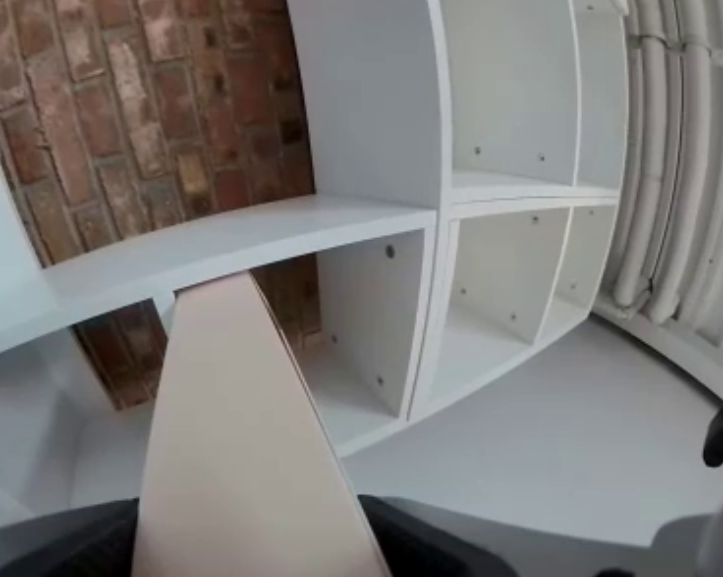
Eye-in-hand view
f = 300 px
Check whether point x=297, y=473 lies at a greater depth than the white shelf near x=494, y=185. Return a boolean.
False
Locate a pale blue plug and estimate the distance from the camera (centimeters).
I don't see the pale blue plug anywhere in the frame.
How much distance separates the camera from point x=213, y=238? Tell me briefly.
Roughly 23.8 centimeters.
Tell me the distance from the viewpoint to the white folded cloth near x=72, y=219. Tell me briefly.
I can't see the white folded cloth here.
